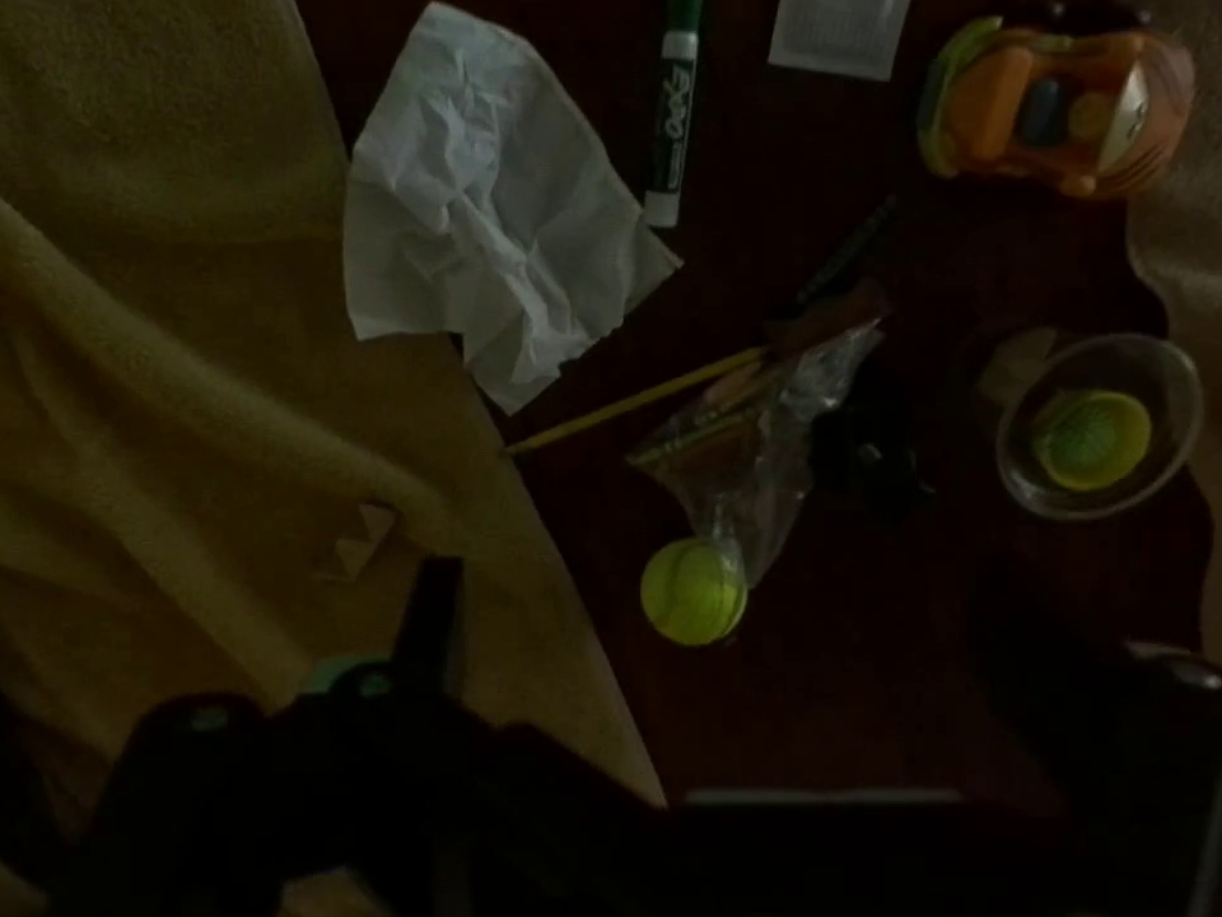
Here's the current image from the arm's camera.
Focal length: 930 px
Can you measure the yellow-green tennis ball at (x=691, y=592) to the green-capped white marker at (x=674, y=129)? [m]
Answer: about 0.253 m
Find the real distance, not the image one, between the thin yellowish stick at (x=634, y=400) and the orange toy car at (x=1062, y=110). [m]
Answer: about 0.252 m
Give me the range from the camera to the yellow-green tennis ball. [m]
Answer: about 0.537 m
I'm curious how wide the yellow-green tennis ball is. [m]
Answer: about 0.061 m
